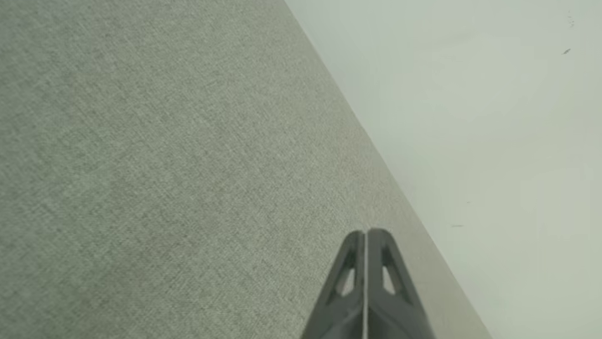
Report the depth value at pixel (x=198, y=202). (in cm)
22.2 cm.
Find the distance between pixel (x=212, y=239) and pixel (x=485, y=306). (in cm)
64.8 cm.
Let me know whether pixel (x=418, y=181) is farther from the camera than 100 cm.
No.
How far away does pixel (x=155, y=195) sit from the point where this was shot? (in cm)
20.5 cm.
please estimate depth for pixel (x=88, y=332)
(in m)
0.154 m.
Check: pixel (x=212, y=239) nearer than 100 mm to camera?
No.
